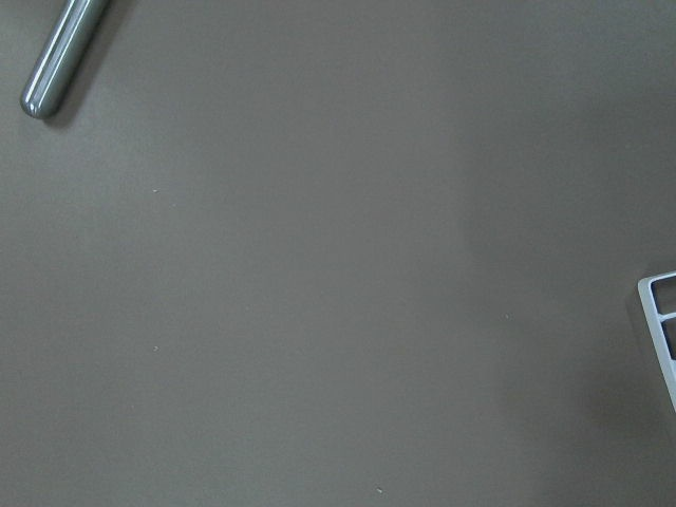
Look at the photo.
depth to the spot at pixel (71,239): 37.6 cm
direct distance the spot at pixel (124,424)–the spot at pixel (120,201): 16.7 cm
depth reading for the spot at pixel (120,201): 37.6 cm
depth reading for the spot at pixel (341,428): 35.0 cm
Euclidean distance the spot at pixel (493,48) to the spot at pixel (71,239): 34.9 cm
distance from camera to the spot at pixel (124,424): 36.2 cm
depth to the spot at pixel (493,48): 36.1 cm
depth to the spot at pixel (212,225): 36.8 cm
